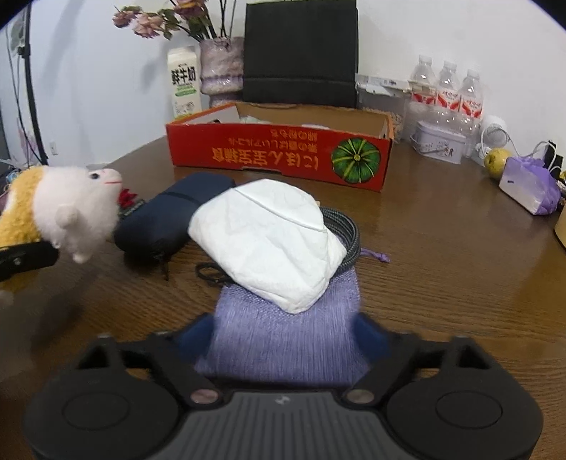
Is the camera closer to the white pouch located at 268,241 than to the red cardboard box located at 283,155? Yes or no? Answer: Yes
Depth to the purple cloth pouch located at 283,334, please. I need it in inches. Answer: 5.8 in
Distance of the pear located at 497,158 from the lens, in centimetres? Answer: 37.9 cm
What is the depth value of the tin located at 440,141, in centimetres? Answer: 44.5 cm
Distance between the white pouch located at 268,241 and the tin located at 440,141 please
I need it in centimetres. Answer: 46.2 cm
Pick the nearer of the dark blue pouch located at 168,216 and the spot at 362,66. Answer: The dark blue pouch located at 168,216
